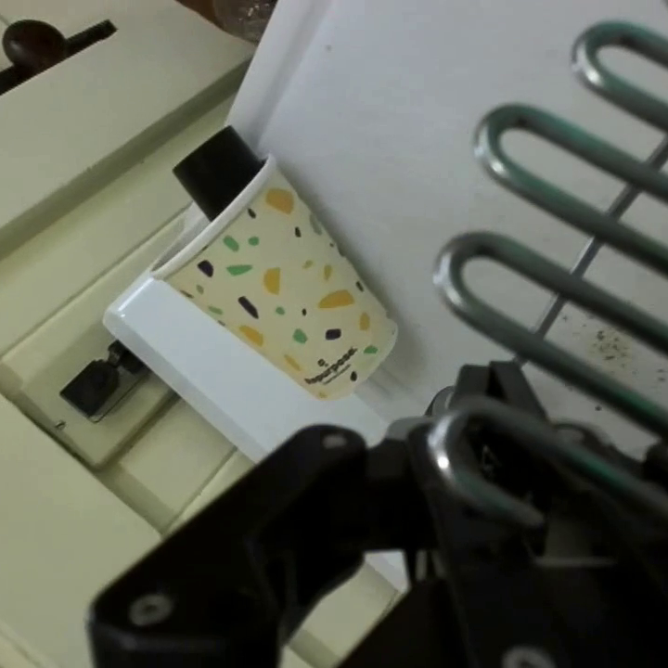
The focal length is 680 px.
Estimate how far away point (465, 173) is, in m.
0.283
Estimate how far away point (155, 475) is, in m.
0.483
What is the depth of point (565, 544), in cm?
11.2
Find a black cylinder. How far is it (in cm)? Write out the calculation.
Position in the image: (220, 168)
Edge pixels: (191, 196), (246, 144)
Size in pixels = sqrt((246 - 191)**2 + (196 - 144)**2) = 76 px
Physical size ~ 3.8 cm
Distance from the camera = focal length * physical size / size in pixels = 680 * 3.8 / 76 = 34.0 cm
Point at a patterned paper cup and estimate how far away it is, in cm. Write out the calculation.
Position in the image: (257, 263)
Edge pixels: (234, 333), (340, 252)
Size in pixels = sqrt((340 - 234)**2 + (333 - 252)**2) = 133 px
Physical size ~ 6.5 cm
Distance from the camera = focal length * physical size / size in pixels = 680 * 6.5 / 133 = 33.2 cm
